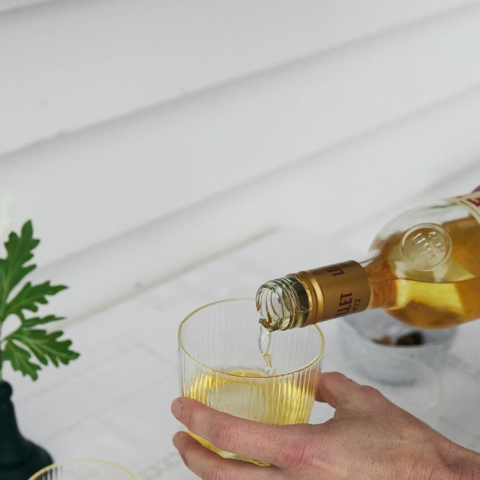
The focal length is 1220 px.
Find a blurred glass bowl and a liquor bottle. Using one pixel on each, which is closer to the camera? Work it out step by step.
Blurred glass bowl: pixel (392, 333), depth ≈ 96.7 cm
Liquor bottle: pixel (392, 274), depth ≈ 74.6 cm
Depths: 74.6 < 96.7
Closer: liquor bottle
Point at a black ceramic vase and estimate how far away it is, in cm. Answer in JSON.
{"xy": [4, 452], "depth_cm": 79.6}
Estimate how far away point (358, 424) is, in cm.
67.3
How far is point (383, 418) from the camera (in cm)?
67.8
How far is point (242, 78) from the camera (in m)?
1.131
